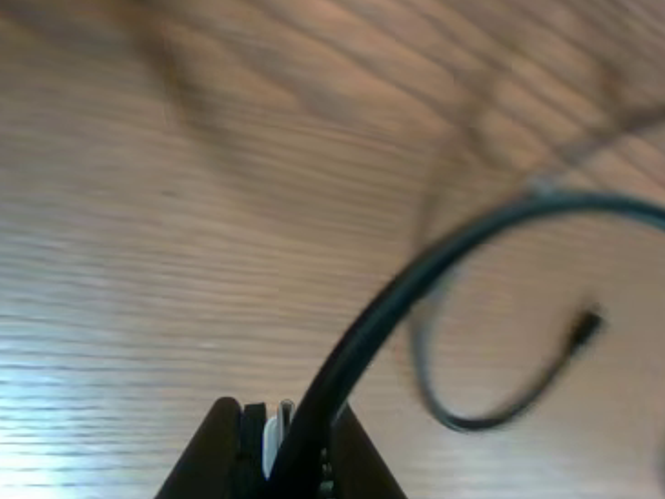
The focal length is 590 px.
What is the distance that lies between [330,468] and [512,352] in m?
0.241

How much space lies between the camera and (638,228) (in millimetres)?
333

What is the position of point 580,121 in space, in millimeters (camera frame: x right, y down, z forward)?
(114, -60, 281)

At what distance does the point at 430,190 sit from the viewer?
9.40 inches

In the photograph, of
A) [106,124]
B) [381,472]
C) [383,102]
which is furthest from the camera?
[383,102]

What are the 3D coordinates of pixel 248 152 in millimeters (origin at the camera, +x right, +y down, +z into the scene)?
(-28, -32, 189)

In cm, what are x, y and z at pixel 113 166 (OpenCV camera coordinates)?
(-6.4, -2.4, 16.6)

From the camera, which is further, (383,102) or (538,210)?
(538,210)

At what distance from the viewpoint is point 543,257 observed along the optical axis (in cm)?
29.1

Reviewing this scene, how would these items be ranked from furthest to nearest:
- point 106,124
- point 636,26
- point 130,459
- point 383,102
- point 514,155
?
1. point 636,26
2. point 514,155
3. point 383,102
4. point 130,459
5. point 106,124

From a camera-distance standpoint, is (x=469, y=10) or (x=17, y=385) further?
(x=469, y=10)

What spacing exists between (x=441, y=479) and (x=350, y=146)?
0.172 m

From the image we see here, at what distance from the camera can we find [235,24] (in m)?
0.176

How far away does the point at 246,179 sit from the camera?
0.628 feet

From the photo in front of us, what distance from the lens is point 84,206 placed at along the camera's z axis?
0.164 meters

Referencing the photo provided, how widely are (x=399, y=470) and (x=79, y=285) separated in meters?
0.171

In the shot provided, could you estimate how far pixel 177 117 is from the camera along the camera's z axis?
17.3 centimetres

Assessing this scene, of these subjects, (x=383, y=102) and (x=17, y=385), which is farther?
(x=383, y=102)

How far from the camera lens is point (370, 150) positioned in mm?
217

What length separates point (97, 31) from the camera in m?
0.154

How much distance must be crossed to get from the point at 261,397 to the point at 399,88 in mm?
124

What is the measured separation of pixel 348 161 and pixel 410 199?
35 mm

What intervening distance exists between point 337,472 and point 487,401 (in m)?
0.241
